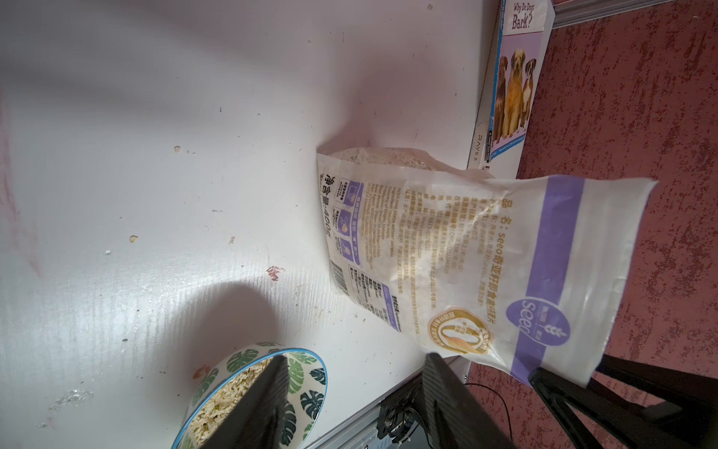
The purple-and-white label narrower than 20 centimetres?
(A) No
(B) Yes
B
If the breakfast bowl seen at (x=306, y=369) were picked up and set down at the purple-and-white label, which way would it have moved across the image: left or right?
(A) right
(B) left
A
To get the breakfast bowl seen at (x=306, y=369) over to the purple-and-white label, would it have to move closer to the camera or farther from the camera?
(A) closer
(B) farther
A
Picture-wise, does getting the breakfast bowl seen at (x=306, y=369) to the purple-and-white label require moving it down or up?
(A) down
(B) up
B
